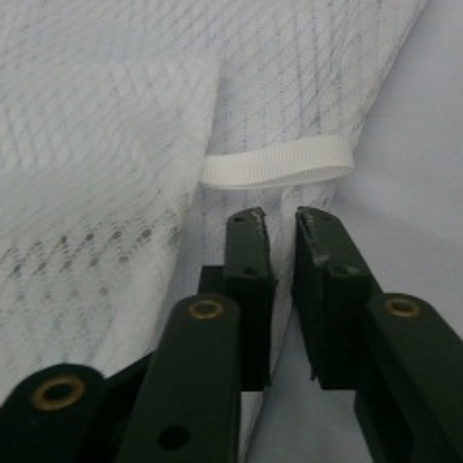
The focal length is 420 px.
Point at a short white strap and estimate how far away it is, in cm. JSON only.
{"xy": [311, 159], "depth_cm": 10.4}
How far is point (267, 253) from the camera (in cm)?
8.1
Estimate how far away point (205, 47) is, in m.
0.14
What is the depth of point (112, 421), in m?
0.06
